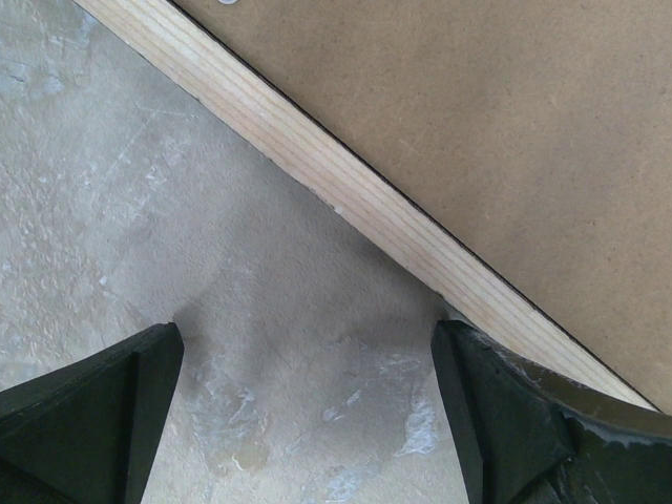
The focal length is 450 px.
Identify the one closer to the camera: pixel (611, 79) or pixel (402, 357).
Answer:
Pixel (611, 79)
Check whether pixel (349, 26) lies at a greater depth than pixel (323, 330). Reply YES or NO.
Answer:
NO
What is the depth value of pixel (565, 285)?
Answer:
13.7 cm
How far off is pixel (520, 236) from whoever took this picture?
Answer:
13.4 cm
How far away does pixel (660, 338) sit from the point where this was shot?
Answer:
14.2 cm
